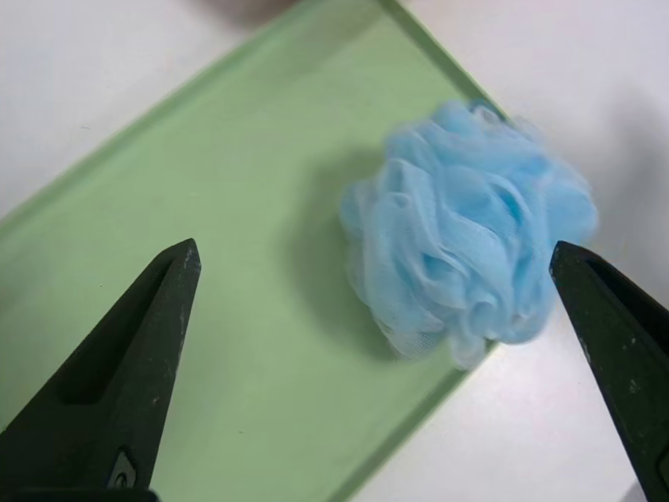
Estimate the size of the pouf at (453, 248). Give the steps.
Real span: about 13.2 cm
Edges: (385, 334), (540, 141)
Span in the image = sqrt((540 - 385)^2 + (334 - 141)^2) = 248 px
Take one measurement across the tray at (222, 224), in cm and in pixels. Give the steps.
Real span: about 27.5 cm
Edges: (129, 124), (383, 464)
Span in the image = sqrt((383 - 129)^2 + (464 - 124)^2) = 424 px
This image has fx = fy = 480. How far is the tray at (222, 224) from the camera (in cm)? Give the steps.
Distance = focal length * real span / span in the image = 480 * 27.5 / 424 = 31.1 cm
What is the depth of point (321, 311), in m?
0.318
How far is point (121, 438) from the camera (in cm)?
7.6
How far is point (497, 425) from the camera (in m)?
0.323
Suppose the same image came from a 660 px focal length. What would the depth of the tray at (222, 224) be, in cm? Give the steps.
Distance = focal length * real span / span in the image = 660 * 27.5 / 424 = 42.8 cm
